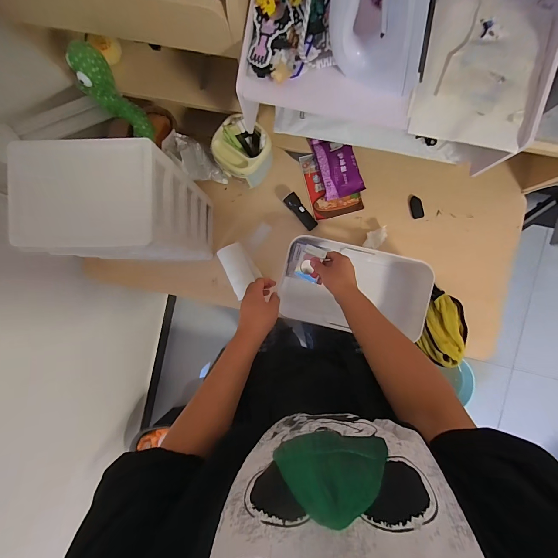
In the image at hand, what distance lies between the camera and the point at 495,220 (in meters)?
0.655

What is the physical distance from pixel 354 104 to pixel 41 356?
31.24 inches

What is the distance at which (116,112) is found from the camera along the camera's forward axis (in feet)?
1.610

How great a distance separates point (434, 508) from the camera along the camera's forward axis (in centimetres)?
19.1

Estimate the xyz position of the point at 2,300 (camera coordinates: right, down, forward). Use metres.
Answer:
(-0.490, 0.037, 0.517)

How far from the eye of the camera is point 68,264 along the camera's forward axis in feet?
2.229

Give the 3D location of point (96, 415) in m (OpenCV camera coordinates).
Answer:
(-0.591, 0.441, 0.942)

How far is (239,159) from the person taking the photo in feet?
1.894

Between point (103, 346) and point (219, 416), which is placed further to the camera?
point (103, 346)

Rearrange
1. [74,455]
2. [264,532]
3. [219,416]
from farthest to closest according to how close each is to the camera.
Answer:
[74,455]
[219,416]
[264,532]

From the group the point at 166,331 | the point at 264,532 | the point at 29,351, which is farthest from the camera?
the point at 166,331

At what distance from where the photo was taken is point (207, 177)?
0.646 metres

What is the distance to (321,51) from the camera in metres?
0.399

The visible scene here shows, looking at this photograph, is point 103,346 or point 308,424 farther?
point 103,346

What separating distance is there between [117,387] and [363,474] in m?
1.057

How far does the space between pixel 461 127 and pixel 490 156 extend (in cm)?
11.6

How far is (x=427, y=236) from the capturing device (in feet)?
2.274

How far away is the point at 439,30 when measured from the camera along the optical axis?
0.393 meters

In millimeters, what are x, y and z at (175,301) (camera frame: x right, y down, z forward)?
(-473, 103, 1337)

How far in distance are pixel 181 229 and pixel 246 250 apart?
0.214 m

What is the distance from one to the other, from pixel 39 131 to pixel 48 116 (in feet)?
0.117

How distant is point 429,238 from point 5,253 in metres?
0.860

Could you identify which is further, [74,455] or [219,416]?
[74,455]
